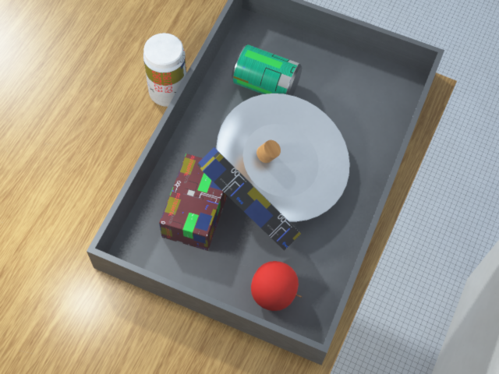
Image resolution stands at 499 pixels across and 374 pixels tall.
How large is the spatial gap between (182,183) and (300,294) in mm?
264

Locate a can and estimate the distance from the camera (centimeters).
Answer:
(265, 72), 138.4 centimeters

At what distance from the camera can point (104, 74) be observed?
57.43 inches

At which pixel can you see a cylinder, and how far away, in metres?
(268,151), 1.309 metres

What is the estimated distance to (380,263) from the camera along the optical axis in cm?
217.1

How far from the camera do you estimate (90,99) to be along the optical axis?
1434 mm

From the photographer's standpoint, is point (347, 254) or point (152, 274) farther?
point (347, 254)

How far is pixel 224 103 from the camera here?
1.43 m

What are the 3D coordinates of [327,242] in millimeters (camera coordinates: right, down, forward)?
(130, 93, 1318)

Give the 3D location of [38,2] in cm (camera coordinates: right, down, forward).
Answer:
(-41.0, -35.8, 152.8)

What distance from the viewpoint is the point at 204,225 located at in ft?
4.13

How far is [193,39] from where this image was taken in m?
1.50

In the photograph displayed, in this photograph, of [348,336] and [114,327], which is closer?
[114,327]

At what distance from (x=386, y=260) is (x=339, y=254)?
0.90 metres

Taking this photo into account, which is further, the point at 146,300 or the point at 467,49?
the point at 467,49

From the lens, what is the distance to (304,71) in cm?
147.1

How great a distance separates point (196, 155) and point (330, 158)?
235 millimetres

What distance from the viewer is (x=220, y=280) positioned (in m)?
1.28

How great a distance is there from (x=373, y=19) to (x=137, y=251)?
59.86 inches
